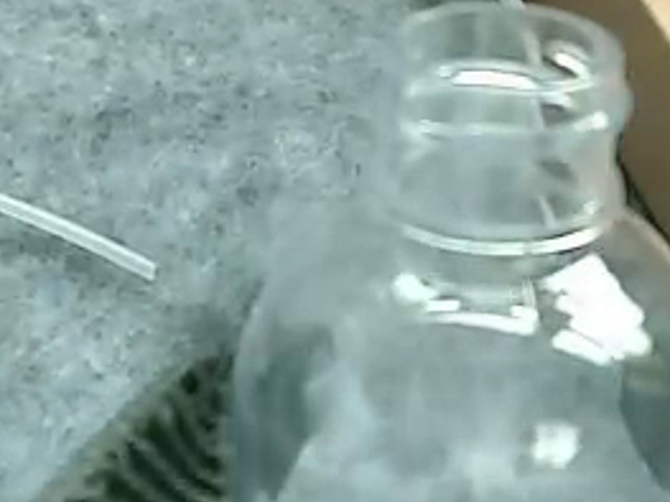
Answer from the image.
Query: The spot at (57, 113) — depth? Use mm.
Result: about 216 mm
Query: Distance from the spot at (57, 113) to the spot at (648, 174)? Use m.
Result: about 0.106 m
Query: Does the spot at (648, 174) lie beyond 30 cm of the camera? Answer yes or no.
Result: no
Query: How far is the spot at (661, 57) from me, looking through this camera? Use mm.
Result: about 179 mm
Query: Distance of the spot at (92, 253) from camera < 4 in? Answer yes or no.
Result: no
